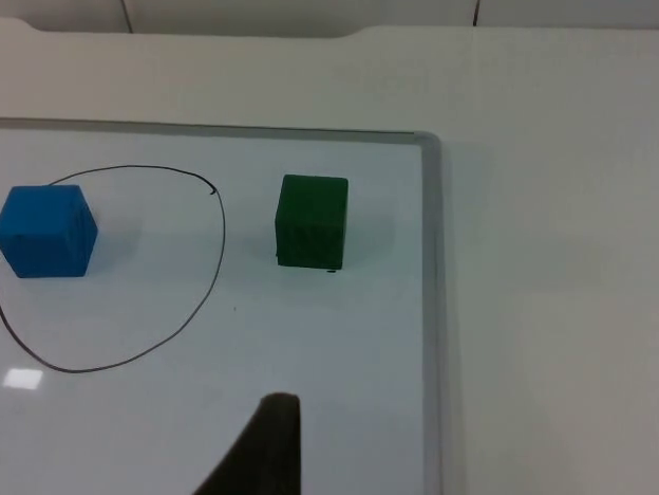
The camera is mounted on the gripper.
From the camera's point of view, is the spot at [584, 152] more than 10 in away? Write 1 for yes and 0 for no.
1
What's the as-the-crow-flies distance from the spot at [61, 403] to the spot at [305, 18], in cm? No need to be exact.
I get 51 cm.
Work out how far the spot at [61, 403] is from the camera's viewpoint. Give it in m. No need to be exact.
Maybe 0.41 m.
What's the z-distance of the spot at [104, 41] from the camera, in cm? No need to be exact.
About 71 cm from the camera.
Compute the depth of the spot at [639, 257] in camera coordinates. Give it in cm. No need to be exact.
Looks like 49 cm.
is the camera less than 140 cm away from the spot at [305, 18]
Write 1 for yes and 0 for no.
1
